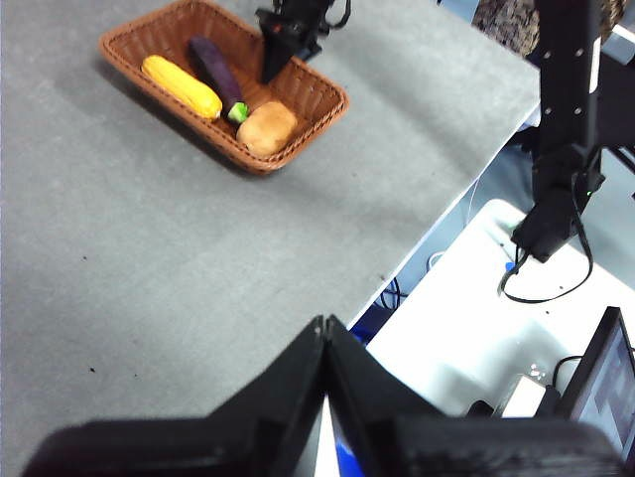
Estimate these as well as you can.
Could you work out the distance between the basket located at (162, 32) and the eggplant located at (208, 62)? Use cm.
Straight line: 7.4 cm.
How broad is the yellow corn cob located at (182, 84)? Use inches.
Roughly 1.3 in.
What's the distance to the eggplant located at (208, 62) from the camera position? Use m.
Depth: 0.620 m.
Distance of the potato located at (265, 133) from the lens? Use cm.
About 57.9 cm.
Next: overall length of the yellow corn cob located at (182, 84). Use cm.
Around 11.3 cm, longest side.
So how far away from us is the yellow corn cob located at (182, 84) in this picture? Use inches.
I'd estimate 21.8 in.
